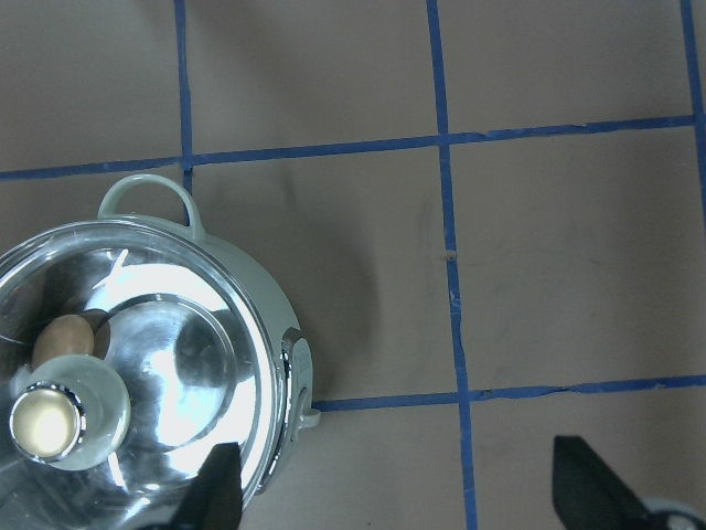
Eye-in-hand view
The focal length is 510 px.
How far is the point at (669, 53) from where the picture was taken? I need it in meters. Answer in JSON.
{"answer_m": 0.475}

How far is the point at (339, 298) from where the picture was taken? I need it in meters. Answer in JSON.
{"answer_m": 0.475}

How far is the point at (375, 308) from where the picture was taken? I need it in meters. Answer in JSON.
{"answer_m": 0.473}

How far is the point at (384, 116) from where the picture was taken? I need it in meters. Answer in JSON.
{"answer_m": 0.481}

